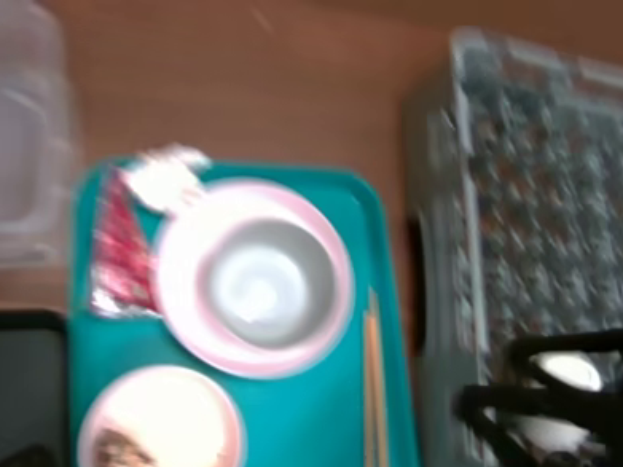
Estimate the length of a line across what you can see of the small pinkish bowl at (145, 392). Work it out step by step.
Real size ≈ 12.7 cm
Edge pixels: (77, 447), (244, 447)
Size in the image = 244 - 77 = 167 px
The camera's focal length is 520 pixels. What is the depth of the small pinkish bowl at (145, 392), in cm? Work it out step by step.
Depth = focal length * real size / size in the image = 520 * 12.7 / 167 = 39.5 cm
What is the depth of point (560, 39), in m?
0.691
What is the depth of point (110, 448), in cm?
40.1
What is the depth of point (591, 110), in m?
0.619
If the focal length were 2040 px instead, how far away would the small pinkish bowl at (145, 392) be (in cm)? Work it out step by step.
Depth = focal length * real size / size in the image = 2040 * 12.7 / 167 = 155.1 cm
